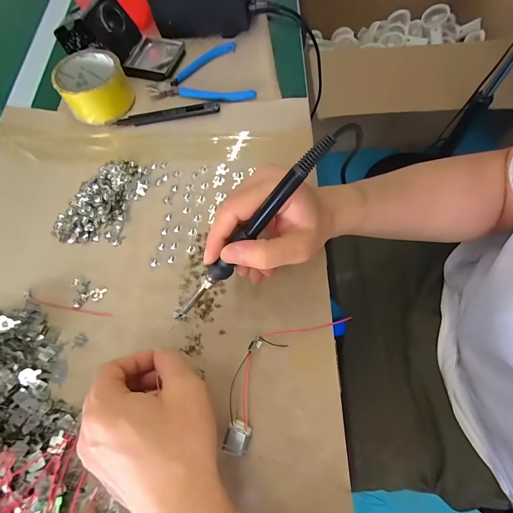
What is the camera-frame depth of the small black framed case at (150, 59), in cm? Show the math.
Opposite edges: (126, 60), (181, 59)
True span parallel to the image plane: about 8.1 cm
Span in the image = sqrt((181 - 126)^2 + (60 - 59)^2) = 55 px
Focal length: about 300 px
Depth = focal length * true span / span in the image = 300 * 8.1 / 55 = 44.2 cm
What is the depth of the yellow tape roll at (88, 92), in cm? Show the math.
Opposite edges: (75, 52), (111, 123)
True span parallel to the image plane: about 10.5 cm
Span in the image = sqrt((111 - 75)^2 + (123 - 52)^2) = 80 px
Depth = focal length * true span / span in the image = 300 * 10.5 / 80 = 39.4 cm
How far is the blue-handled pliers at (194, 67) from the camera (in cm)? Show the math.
Opposite edges: (148, 87), (235, 49)
True span parallel to the image plane: about 13.1 cm
Span in the image = sqrt((235 - 148)^2 + (87 - 49)^2) = 95 px
Depth = focal length * true span / span in the image = 300 * 13.1 / 95 = 41.4 cm
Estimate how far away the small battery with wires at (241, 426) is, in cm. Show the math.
Opposite edges: (345, 316), (231, 455)
True span parallel to the image plane: about 16.2 cm
Span in the image = sqrt((345 - 231)^2 + (455 - 316)^2) = 180 px
Depth = focal length * true span / span in the image = 300 * 16.2 / 180 = 27.0 cm
